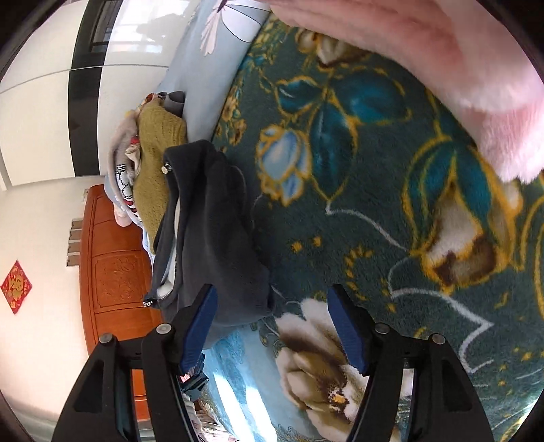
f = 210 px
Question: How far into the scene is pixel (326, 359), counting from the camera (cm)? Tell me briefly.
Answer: The depth of pixel (326, 359) is 13.3 centimeters.

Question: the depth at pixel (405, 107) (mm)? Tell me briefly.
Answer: The depth of pixel (405, 107) is 75 millimeters.

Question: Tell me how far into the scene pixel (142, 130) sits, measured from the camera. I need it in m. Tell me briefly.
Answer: In this image, the depth of pixel (142, 130) is roughly 0.315 meters.

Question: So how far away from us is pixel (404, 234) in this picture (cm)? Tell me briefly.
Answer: Pixel (404, 234) is at a depth of 8.7 centimeters.

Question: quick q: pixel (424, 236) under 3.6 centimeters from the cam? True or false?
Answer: false

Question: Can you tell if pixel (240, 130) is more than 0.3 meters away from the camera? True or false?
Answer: false

